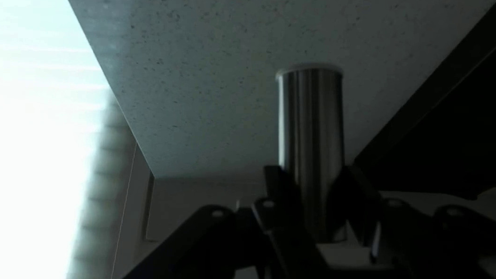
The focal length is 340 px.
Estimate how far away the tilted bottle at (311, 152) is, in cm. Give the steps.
Real span ~ 3.0 cm
Edge pixels: (278, 154), (344, 152)
Span in pixels = sqrt((344 - 278)**2 + (154 - 152)**2) = 66 px
Depth = focal length * real span / span in pixels = 340 * 3.0 / 66 = 15.5 cm
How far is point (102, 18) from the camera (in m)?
0.267
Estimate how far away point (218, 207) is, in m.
0.122
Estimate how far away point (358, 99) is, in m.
0.360
